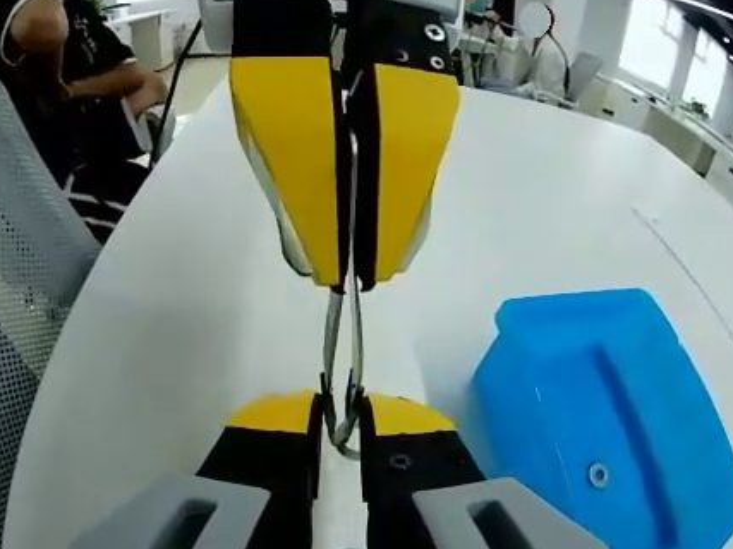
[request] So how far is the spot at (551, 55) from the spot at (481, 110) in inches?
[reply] 72 inches
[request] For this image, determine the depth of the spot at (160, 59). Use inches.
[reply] 115 inches
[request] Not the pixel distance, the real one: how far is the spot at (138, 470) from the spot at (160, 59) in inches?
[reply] 166 inches
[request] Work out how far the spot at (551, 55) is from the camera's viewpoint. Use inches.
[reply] 68 inches
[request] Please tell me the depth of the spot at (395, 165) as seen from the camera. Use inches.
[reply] 3 inches
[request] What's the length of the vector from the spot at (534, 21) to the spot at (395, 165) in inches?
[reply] 98 inches
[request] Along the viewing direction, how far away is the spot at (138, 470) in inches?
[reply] 5 inches
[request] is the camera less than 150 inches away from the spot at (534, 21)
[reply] yes
